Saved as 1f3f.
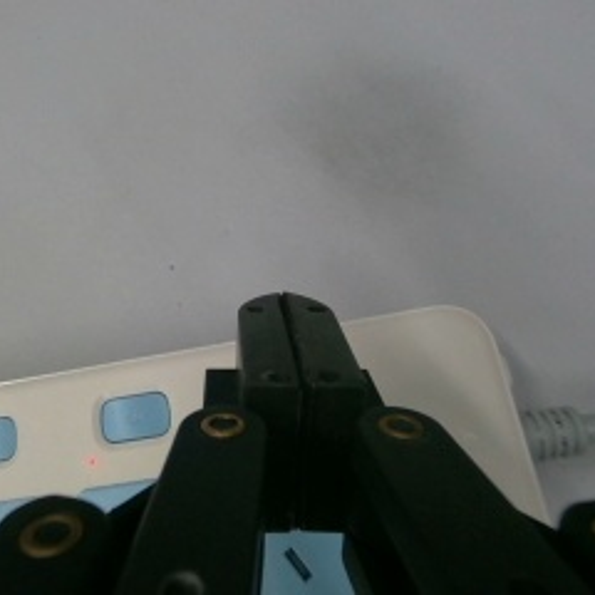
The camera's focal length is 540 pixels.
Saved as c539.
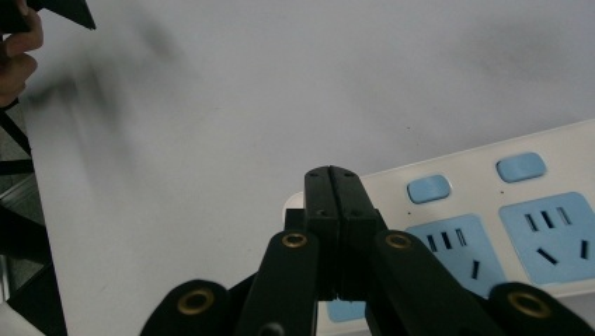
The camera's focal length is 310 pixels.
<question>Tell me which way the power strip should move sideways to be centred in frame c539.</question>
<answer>left</answer>
